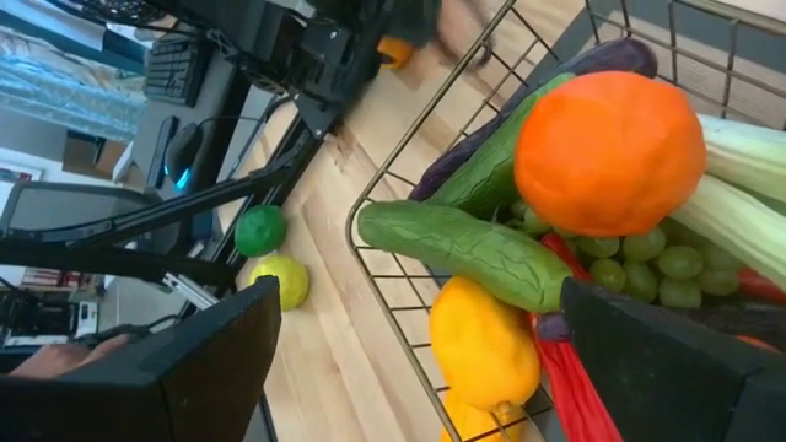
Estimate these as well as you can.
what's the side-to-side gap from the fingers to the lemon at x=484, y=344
Something like 3.7 cm right.
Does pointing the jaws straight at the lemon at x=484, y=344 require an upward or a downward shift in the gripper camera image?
Needs to go down.
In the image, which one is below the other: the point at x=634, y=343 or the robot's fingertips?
The point at x=634, y=343 appears below the robot's fingertips in the image.
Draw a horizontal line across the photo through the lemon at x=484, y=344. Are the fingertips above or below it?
The fingertips appear above the lemon at x=484, y=344 in the photo.
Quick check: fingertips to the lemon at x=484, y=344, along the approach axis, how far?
6.8 cm along the approach axis.
